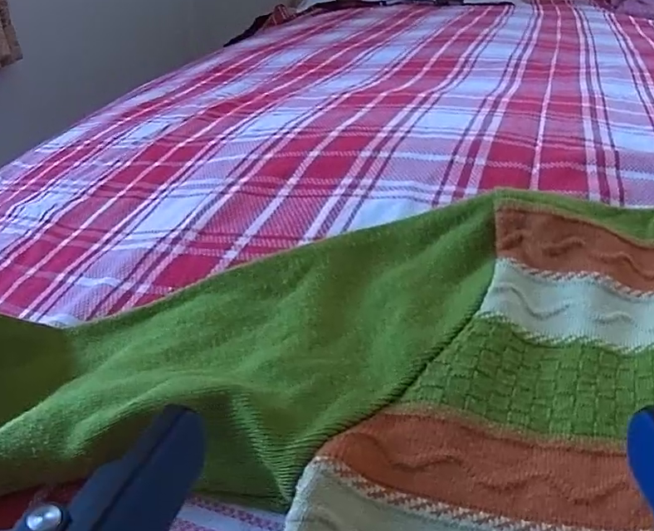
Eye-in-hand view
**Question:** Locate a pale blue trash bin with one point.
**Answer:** pale blue trash bin not found

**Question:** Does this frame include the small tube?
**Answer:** no

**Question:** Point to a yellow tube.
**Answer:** yellow tube not found

